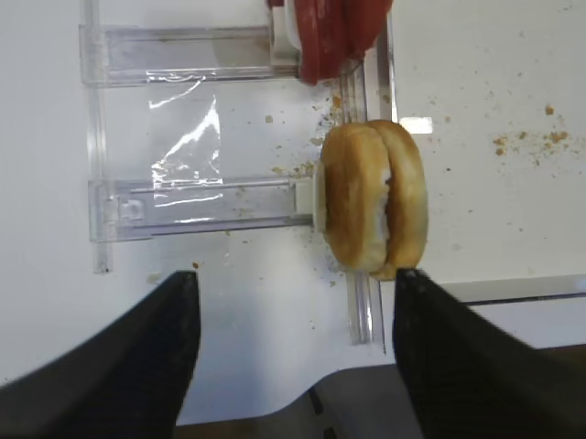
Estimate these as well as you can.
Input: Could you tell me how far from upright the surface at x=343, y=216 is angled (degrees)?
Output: 10 degrees.
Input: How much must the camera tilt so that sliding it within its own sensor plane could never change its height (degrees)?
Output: 5 degrees.
